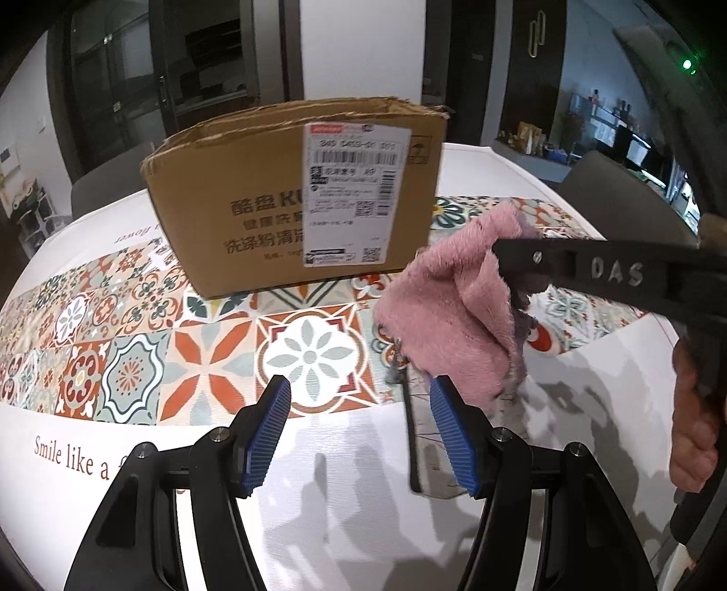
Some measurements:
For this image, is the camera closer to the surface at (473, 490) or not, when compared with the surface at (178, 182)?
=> yes
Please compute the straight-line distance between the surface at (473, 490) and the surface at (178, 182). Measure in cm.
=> 23.4
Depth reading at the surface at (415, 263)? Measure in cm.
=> 17.1
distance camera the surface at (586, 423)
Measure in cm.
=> 16.0
